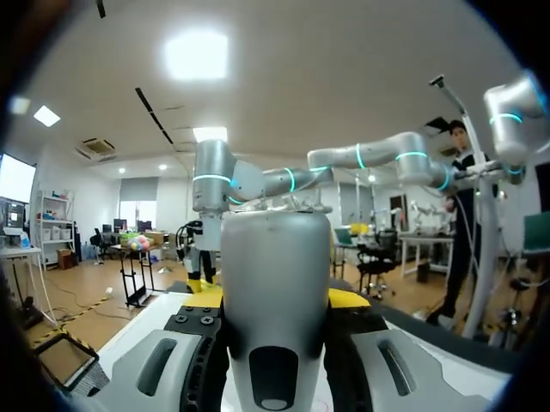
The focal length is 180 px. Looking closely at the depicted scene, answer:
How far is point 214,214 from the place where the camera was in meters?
0.409

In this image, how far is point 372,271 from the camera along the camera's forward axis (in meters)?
1.996

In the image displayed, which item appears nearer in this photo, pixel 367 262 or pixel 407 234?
pixel 367 262

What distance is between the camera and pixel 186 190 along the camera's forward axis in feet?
14.429

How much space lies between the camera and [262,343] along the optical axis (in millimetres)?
64

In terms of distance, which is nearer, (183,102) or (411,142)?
(411,142)

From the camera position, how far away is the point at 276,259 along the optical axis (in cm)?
6.7

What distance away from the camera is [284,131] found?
3.037 m

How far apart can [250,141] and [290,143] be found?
2.607 ft

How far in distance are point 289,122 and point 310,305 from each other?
3052 millimetres

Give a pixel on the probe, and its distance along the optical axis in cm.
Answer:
(275,292), 6.6 cm

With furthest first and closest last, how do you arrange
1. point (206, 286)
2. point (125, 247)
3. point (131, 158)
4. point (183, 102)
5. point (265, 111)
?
point (131, 158) → point (265, 111) → point (183, 102) → point (125, 247) → point (206, 286)

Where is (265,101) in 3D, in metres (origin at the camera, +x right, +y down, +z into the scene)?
(-0.196, -1.521, 2.167)

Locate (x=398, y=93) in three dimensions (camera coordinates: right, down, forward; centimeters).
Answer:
(158.2, -159.0, 164.3)

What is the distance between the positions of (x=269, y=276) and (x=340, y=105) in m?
2.773

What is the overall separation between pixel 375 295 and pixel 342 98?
2.700 meters

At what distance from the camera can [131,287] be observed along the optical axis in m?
1.911

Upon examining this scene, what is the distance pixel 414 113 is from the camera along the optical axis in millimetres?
1965
